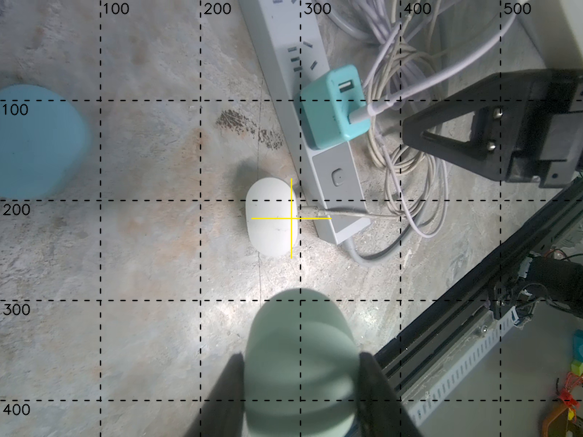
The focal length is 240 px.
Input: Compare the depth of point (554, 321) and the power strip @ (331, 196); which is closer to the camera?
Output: The power strip @ (331, 196)
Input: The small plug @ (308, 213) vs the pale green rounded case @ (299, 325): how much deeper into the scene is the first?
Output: 0.128 metres
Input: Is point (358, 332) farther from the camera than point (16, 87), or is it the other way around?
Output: Point (358, 332)
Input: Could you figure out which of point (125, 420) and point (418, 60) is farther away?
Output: Point (418, 60)
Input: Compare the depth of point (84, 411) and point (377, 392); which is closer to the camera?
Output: Point (377, 392)
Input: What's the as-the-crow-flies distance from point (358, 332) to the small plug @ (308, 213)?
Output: 0.159 metres
